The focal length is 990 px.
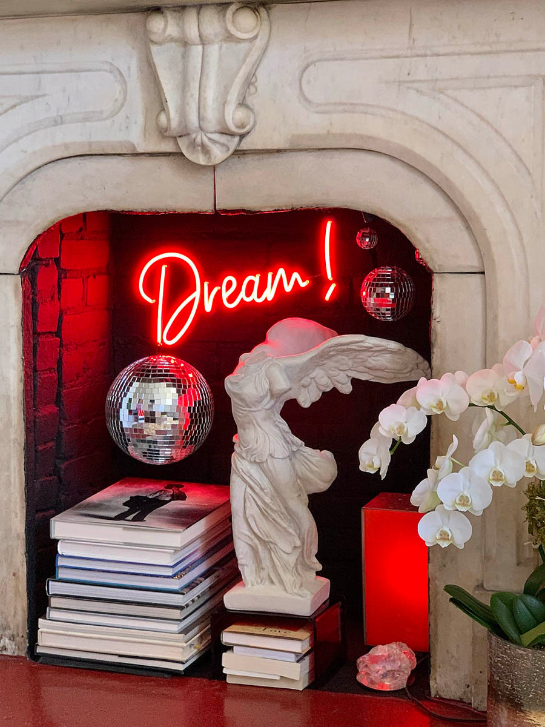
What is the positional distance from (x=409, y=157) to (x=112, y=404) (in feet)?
3.57

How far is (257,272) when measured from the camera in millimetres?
3320

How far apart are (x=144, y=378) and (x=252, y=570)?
616 millimetres

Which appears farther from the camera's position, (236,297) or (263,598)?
(236,297)

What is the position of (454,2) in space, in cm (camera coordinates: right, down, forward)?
(44, -87, 237)

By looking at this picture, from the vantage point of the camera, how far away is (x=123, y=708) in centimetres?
254

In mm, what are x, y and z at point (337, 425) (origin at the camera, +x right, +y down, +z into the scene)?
(219, 208, 3312)

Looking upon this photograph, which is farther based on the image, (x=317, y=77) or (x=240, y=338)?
(x=240, y=338)

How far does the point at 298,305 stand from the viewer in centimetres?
331

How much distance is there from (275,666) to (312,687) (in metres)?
0.12

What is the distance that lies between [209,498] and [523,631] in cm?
118

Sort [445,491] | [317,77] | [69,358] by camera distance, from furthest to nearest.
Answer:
[69,358] → [317,77] → [445,491]

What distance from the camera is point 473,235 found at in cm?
245

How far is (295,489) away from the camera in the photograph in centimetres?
271

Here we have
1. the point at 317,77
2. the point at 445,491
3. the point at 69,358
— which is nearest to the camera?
the point at 445,491

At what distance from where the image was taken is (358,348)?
8.55 feet

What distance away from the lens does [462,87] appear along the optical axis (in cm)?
240

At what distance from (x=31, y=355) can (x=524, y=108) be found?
1534 mm

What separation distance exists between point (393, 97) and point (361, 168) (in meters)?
0.19

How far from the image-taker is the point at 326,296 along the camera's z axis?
3.21m

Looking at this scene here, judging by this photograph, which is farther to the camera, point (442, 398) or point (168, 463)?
point (168, 463)

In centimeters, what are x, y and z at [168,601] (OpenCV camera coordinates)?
(-29, 66, 274)

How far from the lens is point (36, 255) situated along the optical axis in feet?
9.58
